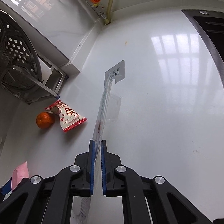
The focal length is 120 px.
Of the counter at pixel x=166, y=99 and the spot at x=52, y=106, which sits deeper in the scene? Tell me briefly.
The spot at x=52, y=106, it's more distant.
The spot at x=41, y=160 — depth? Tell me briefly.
Estimated at 23.9 centimeters.
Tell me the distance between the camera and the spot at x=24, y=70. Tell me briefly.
It's about 22.6 centimeters away.
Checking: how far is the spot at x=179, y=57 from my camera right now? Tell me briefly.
It's about 19.7 centimeters away.
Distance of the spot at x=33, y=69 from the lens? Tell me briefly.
Around 23.7 centimeters.
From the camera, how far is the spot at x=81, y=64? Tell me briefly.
33.1 centimeters from the camera.
